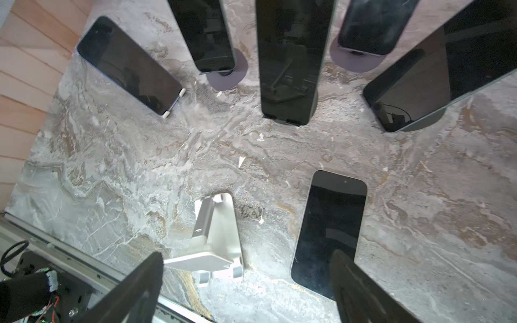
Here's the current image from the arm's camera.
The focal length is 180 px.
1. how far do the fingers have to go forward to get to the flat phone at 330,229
4.4 in
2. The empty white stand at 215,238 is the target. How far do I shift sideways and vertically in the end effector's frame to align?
1.7 in to the left and 5.5 in down
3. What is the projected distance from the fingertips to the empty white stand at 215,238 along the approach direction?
5.3 in
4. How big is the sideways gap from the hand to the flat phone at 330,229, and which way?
4.5 in to the right
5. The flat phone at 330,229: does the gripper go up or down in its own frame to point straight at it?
down
